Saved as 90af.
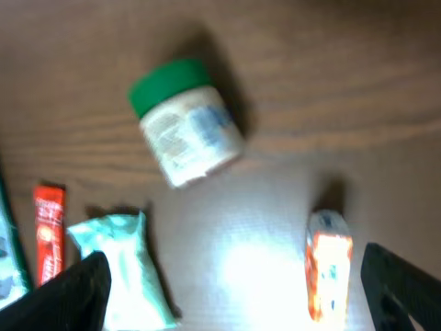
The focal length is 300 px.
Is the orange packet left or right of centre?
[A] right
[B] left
[B]

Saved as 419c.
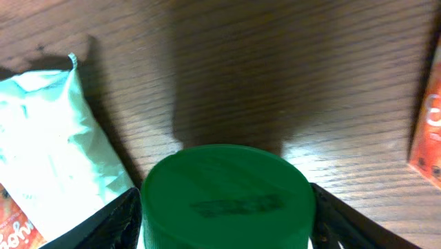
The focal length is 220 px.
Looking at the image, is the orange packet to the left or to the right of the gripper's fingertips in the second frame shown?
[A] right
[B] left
[B]

